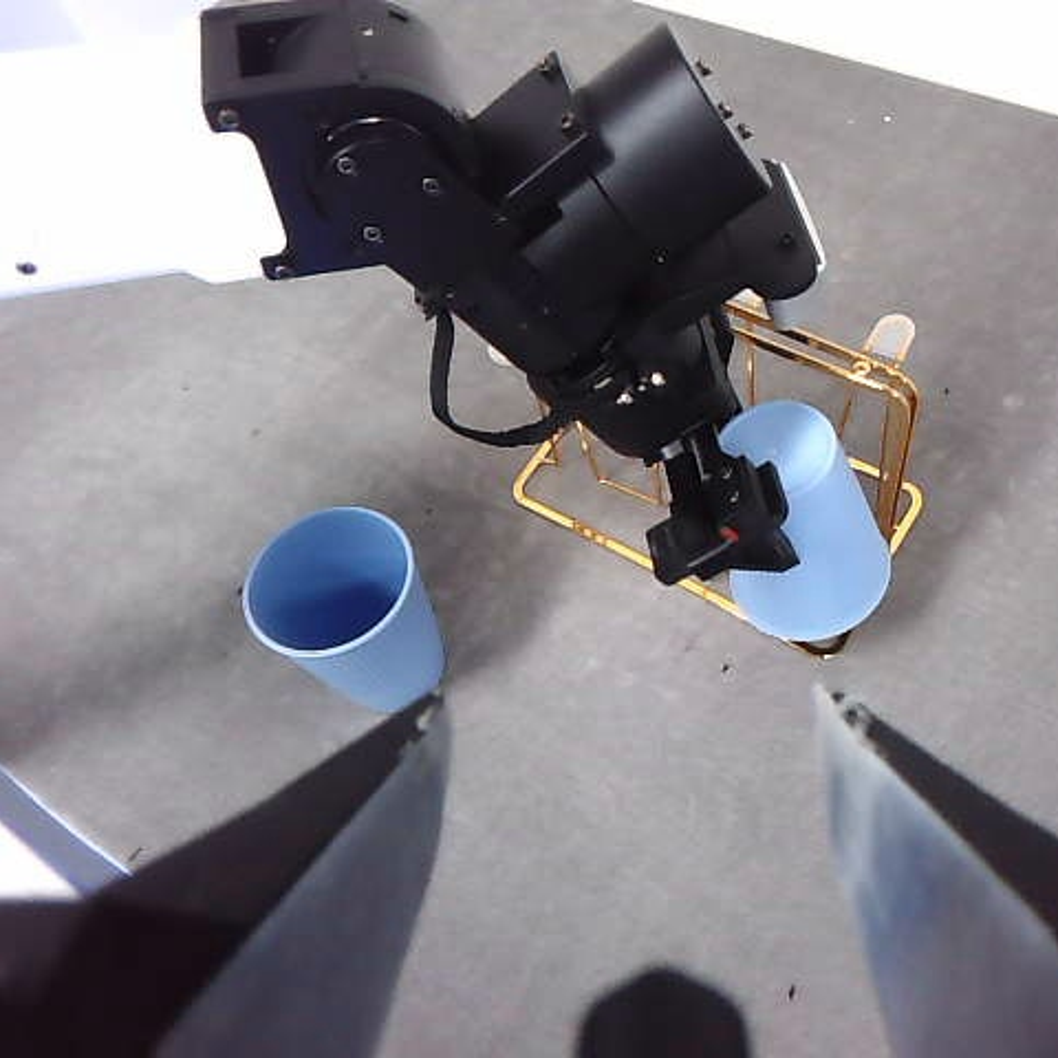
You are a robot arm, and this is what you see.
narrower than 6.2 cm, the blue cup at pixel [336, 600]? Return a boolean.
False
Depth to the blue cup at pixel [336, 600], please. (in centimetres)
55.0 cm
